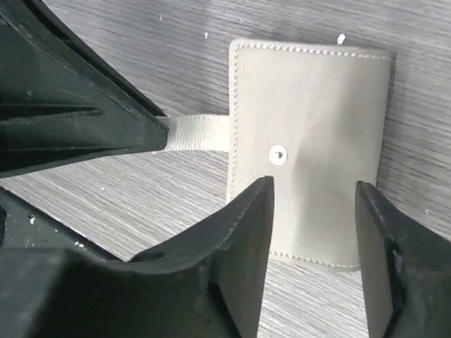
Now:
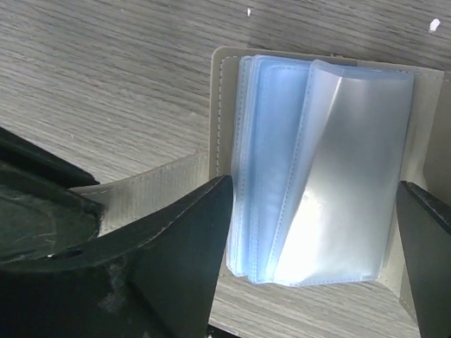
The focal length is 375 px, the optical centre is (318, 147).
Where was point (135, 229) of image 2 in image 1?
on the gripper
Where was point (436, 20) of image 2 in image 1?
[342, 35]
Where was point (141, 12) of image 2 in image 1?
[136, 38]
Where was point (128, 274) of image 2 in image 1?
on the gripper
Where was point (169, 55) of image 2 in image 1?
[154, 70]
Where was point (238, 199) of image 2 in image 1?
moved
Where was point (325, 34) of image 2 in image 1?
hidden
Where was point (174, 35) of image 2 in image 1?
[157, 54]
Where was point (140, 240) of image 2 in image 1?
on the gripper
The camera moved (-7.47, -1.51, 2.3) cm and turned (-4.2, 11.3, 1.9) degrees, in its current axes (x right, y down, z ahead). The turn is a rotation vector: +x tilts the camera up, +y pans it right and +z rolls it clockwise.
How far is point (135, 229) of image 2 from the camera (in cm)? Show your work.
In image 1: it moves with the camera, so can't triangulate
Depth ≈ 9.3 cm
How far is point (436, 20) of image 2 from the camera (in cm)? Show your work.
In image 1: (342, 35)
Lens distortion: small
With the camera's turn undone = (342, 35) rotated by (4.2, -11.3, -1.9) degrees = (263, 4)
Parallax in x = 263 - 436 = -173 px
Pixels from centre = 263 - 318 = -55 px
Depth = (focal length × move right - pixels from centre × move ahead) / parallax = (375 × (-7.47) - (-55) × 2.3) / (-173) = (-2801.25 - (-126.5)) / (-173) = -2674.75 / (-173) = 15.5 cm
